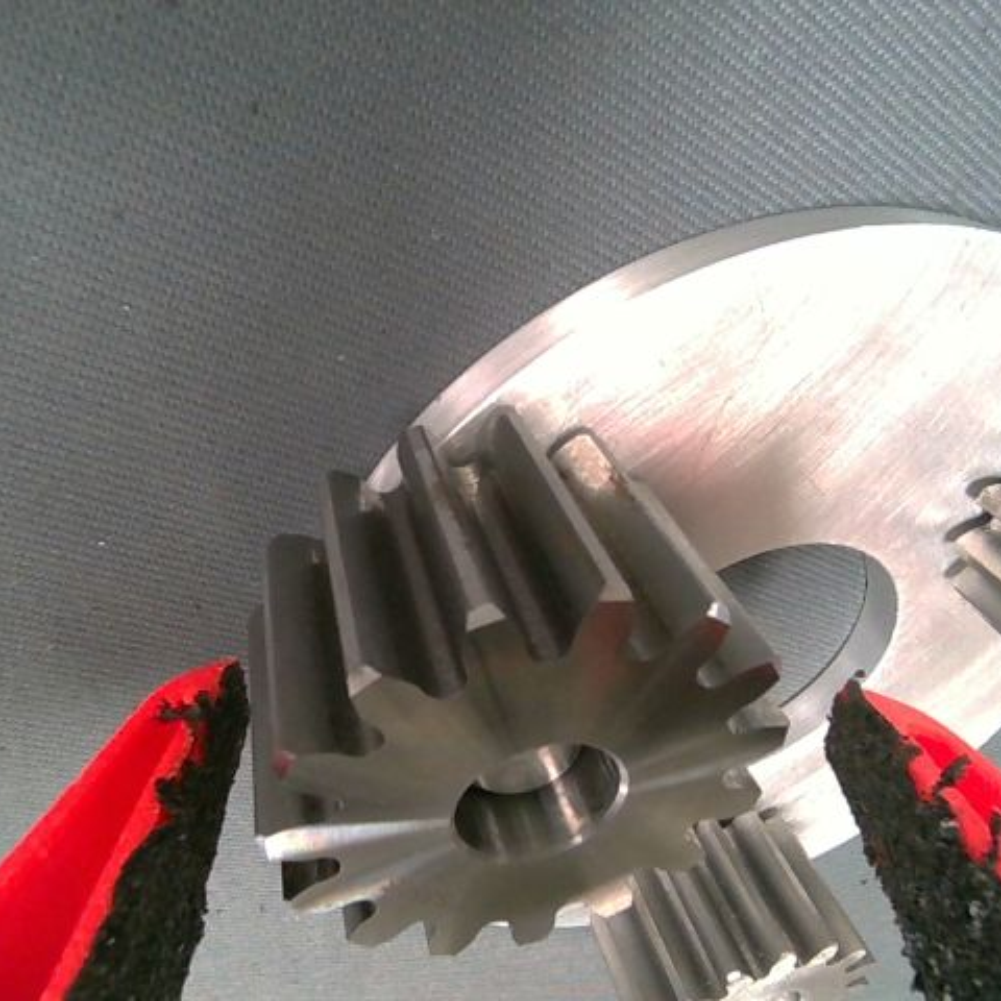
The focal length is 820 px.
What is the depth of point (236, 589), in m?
0.10
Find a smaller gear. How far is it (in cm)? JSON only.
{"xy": [747, 926], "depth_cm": 12.9}
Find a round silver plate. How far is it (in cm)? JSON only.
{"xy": [812, 376], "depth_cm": 9.2}
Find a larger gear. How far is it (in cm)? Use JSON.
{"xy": [511, 682], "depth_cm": 6.3}
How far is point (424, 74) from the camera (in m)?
0.07
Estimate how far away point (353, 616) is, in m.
0.06
